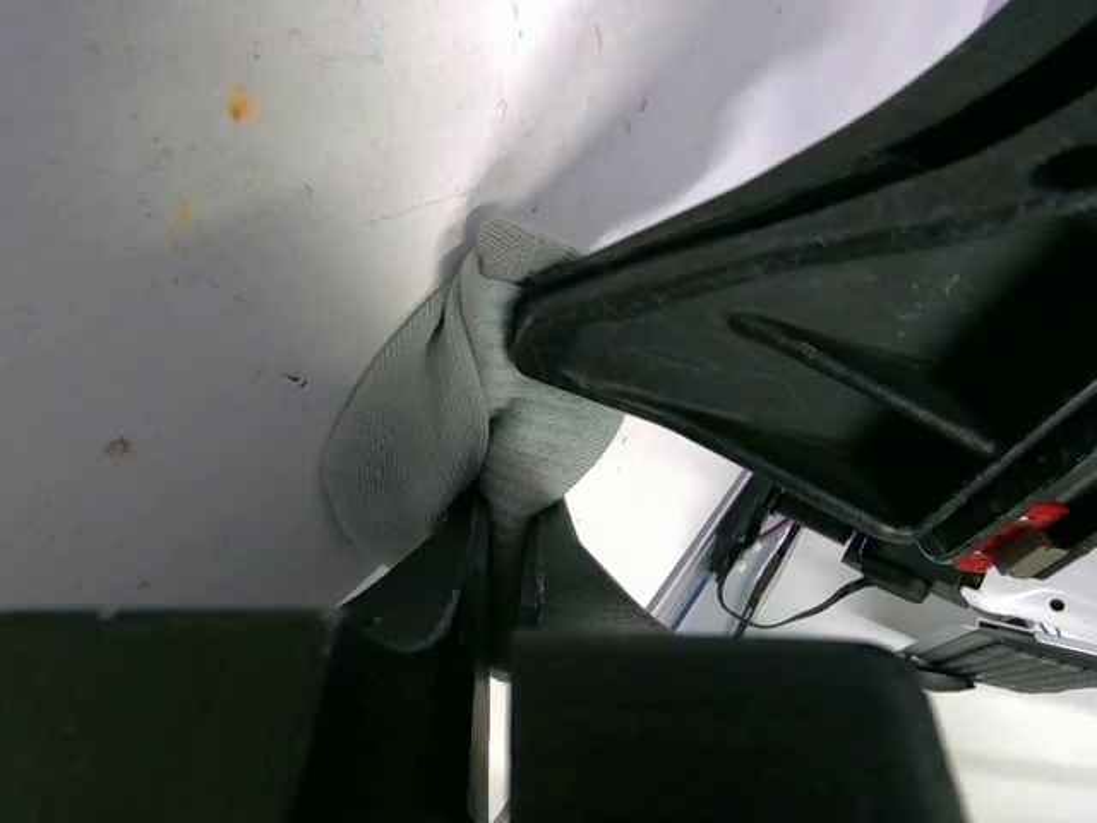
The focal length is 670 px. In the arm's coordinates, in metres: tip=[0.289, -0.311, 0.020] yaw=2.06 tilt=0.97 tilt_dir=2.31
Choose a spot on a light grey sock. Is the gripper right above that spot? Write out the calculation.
Light grey sock: pixel (443, 419)
Spot straight below the gripper: (474, 471)
Error right in the image ≈ -0.015 m
Error up in the image ≈ 0.031 m
Image right, in the arm's axes = (cos(yaw), sin(yaw)) = (cos(2.06), sin(2.06)) = (-0.470, 0.883)
Image up, in the arm's axes = (-sin(yaw), cos(yaw)) = (-0.883, -0.470)
Move = error right * image right + error up * image up = -0.015 * (-0.470, 0.883) + 0.031 * (-0.883, -0.470) = (-0.020, -0.028) m
Target = tip + move = (0.289, -0.311) + (-0.020, -0.028) = (0.269, -0.339) m
Length of the move = sqrt((-0.020)^2 + (-0.028)^2) = 0.034 m
Lined up (within 0.02 m)? 0.034 >= 0.02, so no
